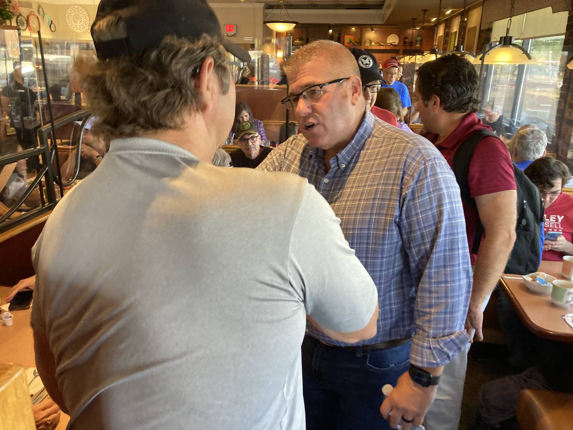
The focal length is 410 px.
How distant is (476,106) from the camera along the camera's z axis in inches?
76.3

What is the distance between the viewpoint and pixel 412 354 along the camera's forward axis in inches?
43.6

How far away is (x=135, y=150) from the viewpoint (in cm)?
59

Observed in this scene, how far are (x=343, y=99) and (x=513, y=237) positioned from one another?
0.89m

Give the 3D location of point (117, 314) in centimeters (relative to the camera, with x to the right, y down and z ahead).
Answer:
(-23, 13, 56)

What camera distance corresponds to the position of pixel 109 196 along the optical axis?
22.4 inches

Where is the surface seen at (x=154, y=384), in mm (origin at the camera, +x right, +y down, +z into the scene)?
(-182, 234, 571)

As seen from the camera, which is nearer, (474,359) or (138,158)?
(138,158)

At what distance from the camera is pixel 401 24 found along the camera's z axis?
12062mm

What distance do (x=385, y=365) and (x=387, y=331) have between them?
11cm

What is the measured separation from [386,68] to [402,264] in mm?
4702

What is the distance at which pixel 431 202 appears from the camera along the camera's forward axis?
1052 mm

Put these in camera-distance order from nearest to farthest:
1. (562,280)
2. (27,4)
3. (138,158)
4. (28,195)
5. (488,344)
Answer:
(138,158), (562,280), (28,195), (488,344), (27,4)

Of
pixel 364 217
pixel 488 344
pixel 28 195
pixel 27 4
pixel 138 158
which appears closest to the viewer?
pixel 138 158

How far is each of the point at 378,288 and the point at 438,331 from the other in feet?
0.61

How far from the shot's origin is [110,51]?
2.06 feet

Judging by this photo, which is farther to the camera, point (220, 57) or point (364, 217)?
point (364, 217)

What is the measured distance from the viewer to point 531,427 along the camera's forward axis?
166 cm

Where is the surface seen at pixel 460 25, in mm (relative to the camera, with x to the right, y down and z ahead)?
(3710, -4032, 8812)

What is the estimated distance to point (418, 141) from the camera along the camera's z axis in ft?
3.71

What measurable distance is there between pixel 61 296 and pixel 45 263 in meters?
0.05

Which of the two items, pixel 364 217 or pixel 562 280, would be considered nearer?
pixel 364 217

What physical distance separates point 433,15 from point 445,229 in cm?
1029
